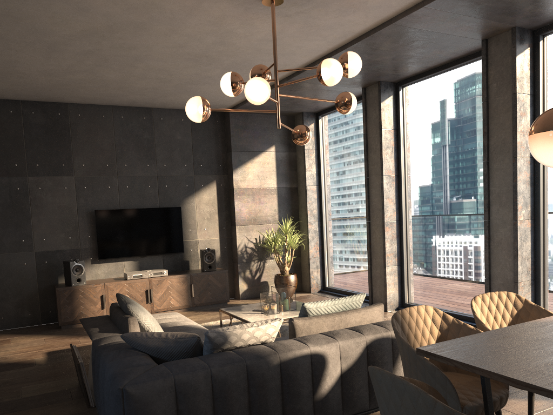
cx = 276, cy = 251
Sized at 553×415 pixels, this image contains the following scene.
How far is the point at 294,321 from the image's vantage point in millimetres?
3153

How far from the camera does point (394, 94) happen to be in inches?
246

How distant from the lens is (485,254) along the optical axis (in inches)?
194

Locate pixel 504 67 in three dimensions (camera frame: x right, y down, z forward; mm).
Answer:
(2198, -1770, 4606)

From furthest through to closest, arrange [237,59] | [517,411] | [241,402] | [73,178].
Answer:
1. [73,178]
2. [237,59]
3. [517,411]
4. [241,402]

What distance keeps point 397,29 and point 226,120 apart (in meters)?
3.84

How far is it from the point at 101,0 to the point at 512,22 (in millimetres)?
3556

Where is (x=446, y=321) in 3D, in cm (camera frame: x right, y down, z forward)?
(96, 40, 270)

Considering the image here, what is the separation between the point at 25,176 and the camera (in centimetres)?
644

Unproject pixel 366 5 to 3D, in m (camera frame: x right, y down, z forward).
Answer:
(0.74, -2.03, 3.94)

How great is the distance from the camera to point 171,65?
522 centimetres

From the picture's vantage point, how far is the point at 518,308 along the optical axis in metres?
2.97

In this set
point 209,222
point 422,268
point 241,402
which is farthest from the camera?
point 209,222

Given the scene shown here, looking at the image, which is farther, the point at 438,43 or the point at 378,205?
the point at 378,205

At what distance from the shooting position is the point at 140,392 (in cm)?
239

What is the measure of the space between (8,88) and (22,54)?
139 cm

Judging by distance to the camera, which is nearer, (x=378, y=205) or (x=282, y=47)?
(x=282, y=47)

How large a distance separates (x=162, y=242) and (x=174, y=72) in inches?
105

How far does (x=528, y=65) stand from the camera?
454 cm

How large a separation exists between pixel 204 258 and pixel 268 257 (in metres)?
1.06

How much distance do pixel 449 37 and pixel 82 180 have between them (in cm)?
505

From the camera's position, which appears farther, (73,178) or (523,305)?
(73,178)

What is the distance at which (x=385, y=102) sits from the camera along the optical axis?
20.3 ft
